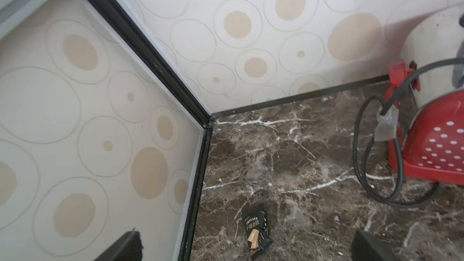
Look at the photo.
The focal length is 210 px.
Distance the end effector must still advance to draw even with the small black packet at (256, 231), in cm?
Approx. 20.6 cm.

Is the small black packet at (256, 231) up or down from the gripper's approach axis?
Down.

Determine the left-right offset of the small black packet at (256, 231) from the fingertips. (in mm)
Right by 16 mm.

